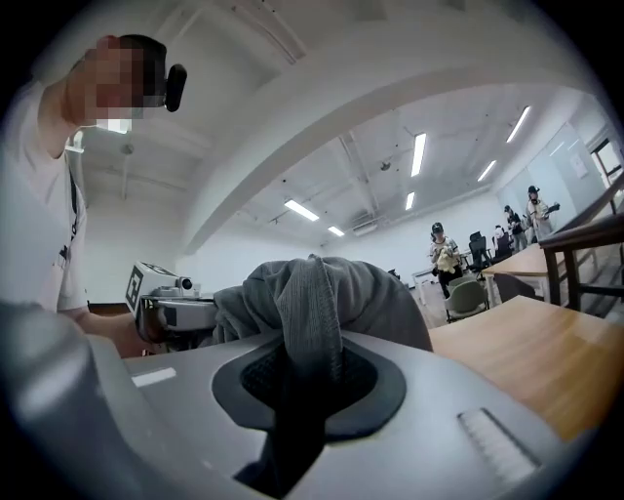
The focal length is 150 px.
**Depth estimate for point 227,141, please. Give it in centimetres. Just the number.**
140

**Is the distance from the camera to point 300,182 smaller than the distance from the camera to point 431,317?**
no

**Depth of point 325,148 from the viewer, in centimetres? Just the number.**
247

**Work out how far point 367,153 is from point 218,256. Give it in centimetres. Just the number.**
400

